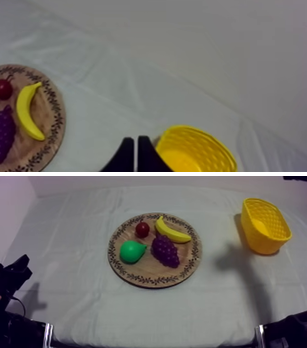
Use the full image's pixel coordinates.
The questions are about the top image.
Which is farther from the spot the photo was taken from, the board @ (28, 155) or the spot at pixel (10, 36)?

the spot at pixel (10, 36)

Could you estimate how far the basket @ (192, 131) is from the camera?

roughly 43.0cm

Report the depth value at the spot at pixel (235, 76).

roughly 56.8cm

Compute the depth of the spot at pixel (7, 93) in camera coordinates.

roughly 42.4cm

